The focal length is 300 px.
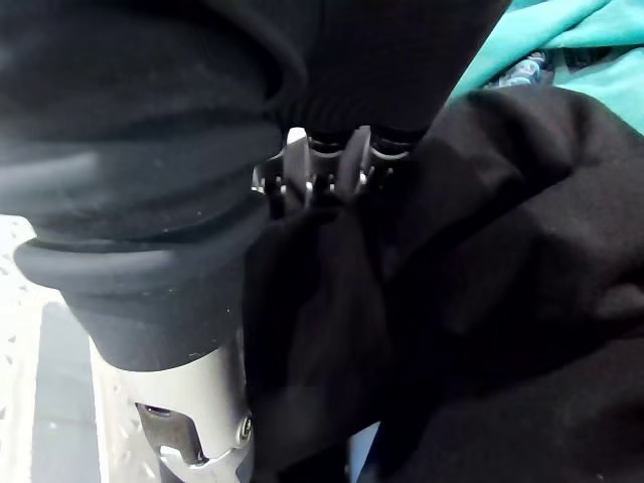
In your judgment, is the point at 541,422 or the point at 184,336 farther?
the point at 541,422

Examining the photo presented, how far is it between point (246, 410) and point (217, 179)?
0.213 feet

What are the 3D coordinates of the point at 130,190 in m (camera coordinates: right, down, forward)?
(-0.027, -0.009, 0.044)

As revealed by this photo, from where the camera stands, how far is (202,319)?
63 millimetres

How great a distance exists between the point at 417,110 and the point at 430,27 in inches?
0.94

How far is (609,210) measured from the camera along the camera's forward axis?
9.5 centimetres

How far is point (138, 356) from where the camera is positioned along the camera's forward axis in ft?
0.206

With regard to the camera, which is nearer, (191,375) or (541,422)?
(191,375)

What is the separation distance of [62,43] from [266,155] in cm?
3.2

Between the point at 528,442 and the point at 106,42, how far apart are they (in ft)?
0.454

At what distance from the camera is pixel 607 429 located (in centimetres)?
9.0

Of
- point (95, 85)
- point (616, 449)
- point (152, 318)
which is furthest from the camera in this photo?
point (616, 449)

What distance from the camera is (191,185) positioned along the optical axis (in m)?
0.048

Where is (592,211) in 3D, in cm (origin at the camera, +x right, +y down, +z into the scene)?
(9.0, -1.4, 9.6)

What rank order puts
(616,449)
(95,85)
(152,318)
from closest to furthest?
(95,85), (152,318), (616,449)

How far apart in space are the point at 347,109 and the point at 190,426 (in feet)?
0.274

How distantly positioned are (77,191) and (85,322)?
28 millimetres

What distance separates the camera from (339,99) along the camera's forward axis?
66mm

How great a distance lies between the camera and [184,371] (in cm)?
6.7

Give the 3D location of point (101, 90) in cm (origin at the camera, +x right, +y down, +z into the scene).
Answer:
(-2.6, -2.0, 3.7)

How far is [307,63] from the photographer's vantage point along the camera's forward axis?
0.054 m

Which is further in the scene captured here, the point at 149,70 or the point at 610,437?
the point at 610,437

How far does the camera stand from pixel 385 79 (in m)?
0.064
